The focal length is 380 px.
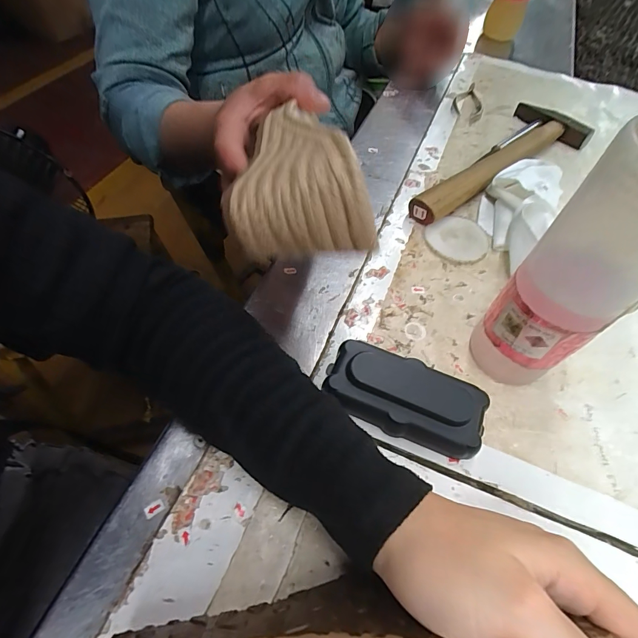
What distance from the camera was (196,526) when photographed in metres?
0.218

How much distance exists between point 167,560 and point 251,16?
1.975 ft

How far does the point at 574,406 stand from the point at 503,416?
0.055 meters

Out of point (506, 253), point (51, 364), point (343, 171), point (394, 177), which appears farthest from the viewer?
point (51, 364)

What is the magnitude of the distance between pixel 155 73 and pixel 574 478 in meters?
0.556

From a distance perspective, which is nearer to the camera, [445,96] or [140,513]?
[140,513]

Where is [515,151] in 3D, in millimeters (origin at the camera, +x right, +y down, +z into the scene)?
(216, -185, 419)

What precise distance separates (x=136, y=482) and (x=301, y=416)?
0.438 feet

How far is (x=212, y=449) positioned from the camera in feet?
0.796

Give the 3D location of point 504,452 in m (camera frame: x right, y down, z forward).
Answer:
(0.124, 0.090, 0.255)

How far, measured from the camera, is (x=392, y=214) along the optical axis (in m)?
0.372

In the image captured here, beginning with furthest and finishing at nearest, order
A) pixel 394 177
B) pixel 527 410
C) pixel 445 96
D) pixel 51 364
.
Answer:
1. pixel 51 364
2. pixel 445 96
3. pixel 394 177
4. pixel 527 410

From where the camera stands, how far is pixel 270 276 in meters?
0.356

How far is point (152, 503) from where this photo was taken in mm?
237

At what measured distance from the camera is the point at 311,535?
0.219 m

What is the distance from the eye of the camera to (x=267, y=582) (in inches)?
8.06

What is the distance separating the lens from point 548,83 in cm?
56.5

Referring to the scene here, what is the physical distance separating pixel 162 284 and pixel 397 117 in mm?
424

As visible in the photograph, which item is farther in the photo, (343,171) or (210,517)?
(210,517)

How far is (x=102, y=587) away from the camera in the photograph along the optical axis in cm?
21.3

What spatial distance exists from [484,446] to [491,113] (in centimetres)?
44.3

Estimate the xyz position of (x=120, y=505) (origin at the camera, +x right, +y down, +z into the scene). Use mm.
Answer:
(-123, 115, 235)

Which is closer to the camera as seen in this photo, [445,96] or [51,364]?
[445,96]
